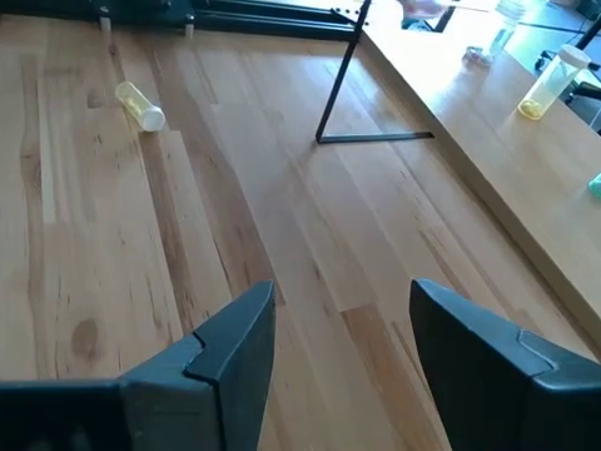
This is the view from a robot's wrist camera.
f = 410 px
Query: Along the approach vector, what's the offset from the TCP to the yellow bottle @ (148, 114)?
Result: Roughly 34.2 centimeters.
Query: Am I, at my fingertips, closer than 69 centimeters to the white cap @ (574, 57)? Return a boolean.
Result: True
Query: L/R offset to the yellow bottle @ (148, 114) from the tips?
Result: Left 18.2 centimeters.
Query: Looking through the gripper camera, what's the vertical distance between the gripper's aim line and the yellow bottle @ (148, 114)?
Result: Up 1.6 centimeters.
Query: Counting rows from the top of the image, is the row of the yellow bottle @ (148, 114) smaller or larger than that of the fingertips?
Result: Smaller.
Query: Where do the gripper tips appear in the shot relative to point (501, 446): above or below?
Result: Above.
